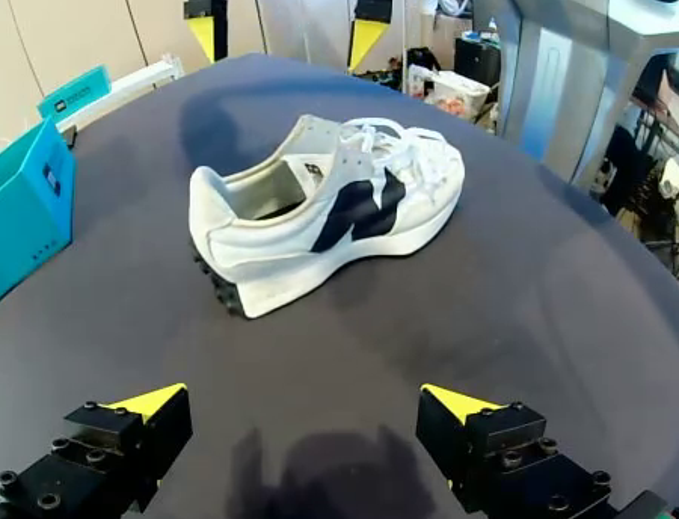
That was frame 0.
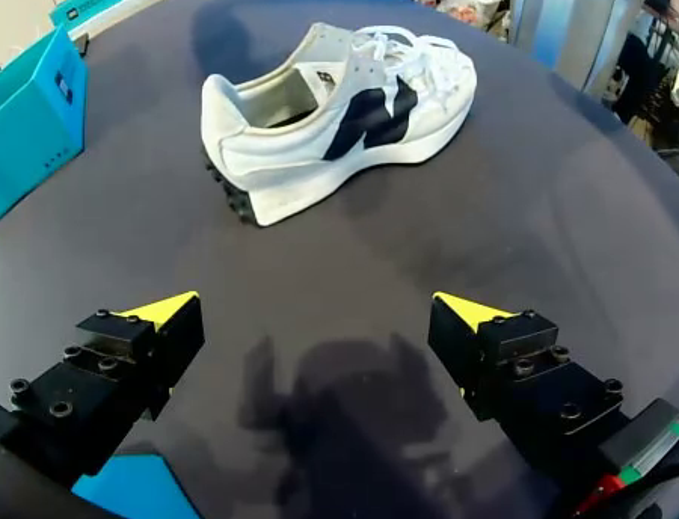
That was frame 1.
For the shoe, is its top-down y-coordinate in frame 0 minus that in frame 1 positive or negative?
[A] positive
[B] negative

[A]

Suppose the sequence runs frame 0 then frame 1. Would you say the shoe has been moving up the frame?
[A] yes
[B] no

[A]

